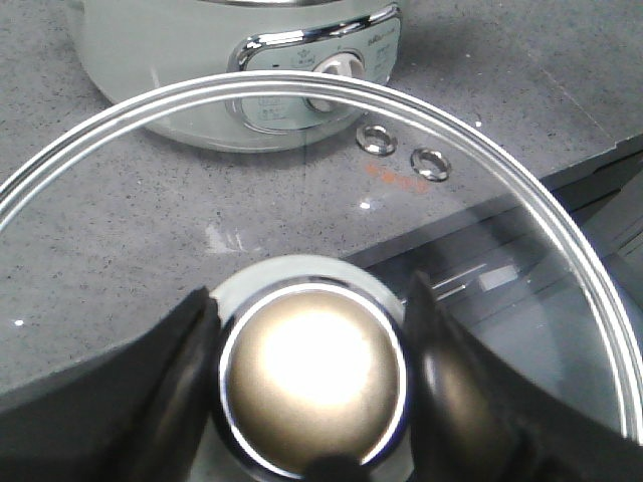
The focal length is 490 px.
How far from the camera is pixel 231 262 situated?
0.32 meters

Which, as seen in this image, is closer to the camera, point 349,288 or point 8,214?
point 349,288

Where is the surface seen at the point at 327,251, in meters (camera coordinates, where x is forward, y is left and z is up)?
(0.334, -0.003, -0.022)

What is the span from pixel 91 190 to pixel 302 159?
0.489 ft

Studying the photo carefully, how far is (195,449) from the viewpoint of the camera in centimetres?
9.8

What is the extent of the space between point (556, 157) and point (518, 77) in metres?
0.10

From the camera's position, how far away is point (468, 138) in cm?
19.8

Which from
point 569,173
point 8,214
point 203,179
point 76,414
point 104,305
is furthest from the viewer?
point 569,173

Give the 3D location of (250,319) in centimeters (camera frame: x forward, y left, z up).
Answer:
(10.8, 1.6, -2.2)

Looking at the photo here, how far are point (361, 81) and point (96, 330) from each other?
8.11 inches

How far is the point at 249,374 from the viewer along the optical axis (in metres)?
0.10

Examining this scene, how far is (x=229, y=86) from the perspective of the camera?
0.638 ft

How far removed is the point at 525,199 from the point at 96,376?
0.551 ft

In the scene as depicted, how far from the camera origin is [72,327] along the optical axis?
28.4 cm

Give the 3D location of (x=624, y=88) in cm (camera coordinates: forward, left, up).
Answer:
(47.6, -28.9, 12.5)

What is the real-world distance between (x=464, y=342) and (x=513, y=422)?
23 mm

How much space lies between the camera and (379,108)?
0.21 meters

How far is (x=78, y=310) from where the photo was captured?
0.951ft

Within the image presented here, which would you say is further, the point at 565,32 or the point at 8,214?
the point at 565,32

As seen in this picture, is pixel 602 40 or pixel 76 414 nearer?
pixel 76 414

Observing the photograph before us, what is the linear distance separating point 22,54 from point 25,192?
291 millimetres

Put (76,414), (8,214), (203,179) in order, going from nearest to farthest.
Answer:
(76,414), (8,214), (203,179)

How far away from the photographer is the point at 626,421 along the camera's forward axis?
166 millimetres
